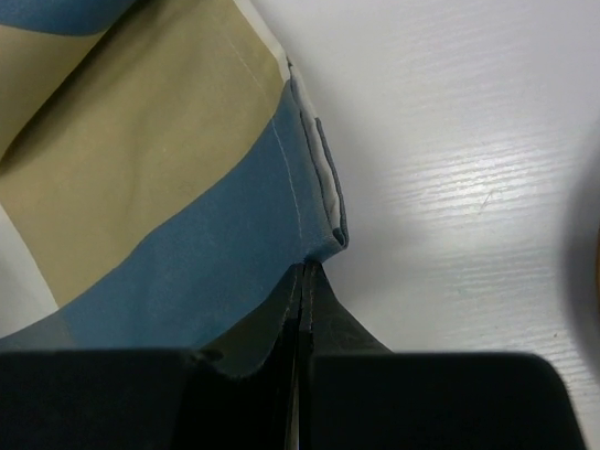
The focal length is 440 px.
**Determine whether point (411, 129) is positioned at a distance of less than 37 cm from the camera.**
Yes.

**Which one's further back, point (88, 169) or point (469, 245)? Answer in a sentence.**
Point (88, 169) is more distant.

**Measure point (517, 304) to point (411, 129), straight line. Tell me briefly.**
About 9.6 cm, straight-line.

**Check which of point (480, 158) and point (36, 290) is farther from the camera. Answer in a sentence.**
The more distant is point (36, 290).

**i need the depth for point (517, 304)
Answer in a sentence.**
It's roughly 19.7 cm from the lens.

